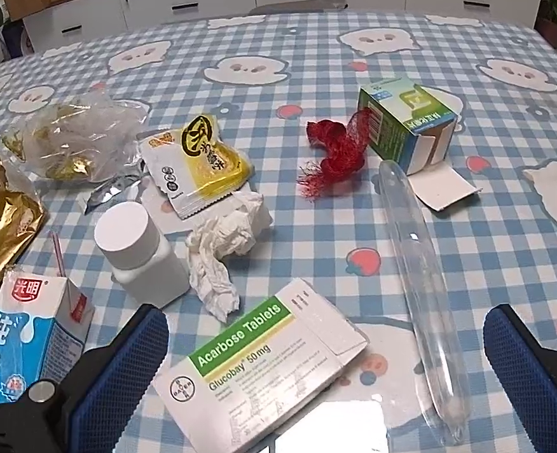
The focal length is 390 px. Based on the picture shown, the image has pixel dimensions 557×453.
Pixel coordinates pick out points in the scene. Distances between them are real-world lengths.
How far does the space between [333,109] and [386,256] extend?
177mm

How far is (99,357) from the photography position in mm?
84

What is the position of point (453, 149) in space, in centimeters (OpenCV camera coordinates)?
(15.7, -6.9, 32.6)

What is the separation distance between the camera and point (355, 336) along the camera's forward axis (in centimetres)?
20.9

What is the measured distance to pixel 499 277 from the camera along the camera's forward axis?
0.796 feet

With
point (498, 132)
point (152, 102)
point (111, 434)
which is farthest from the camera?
point (152, 102)

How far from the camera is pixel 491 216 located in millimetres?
275

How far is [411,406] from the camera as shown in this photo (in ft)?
0.660

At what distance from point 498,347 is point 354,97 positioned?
1.117ft

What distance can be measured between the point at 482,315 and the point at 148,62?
0.503m

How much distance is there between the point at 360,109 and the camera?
33.0 centimetres

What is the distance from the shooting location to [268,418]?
0.189 m

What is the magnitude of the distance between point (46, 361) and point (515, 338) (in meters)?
0.242

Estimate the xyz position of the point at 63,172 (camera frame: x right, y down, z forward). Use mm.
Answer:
(-202, -47, 325)

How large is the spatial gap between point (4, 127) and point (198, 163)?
361 mm

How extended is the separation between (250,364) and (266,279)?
72 mm

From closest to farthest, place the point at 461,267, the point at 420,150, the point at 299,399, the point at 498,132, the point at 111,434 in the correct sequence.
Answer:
the point at 111,434 → the point at 299,399 → the point at 461,267 → the point at 420,150 → the point at 498,132

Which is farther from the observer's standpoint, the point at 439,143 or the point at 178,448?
the point at 439,143

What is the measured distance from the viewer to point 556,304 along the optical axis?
0.724ft

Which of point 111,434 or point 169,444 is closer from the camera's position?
point 111,434

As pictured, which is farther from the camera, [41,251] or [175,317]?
[41,251]

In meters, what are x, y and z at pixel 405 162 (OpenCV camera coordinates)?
(0.101, -0.051, 0.297)

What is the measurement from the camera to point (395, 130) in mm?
293
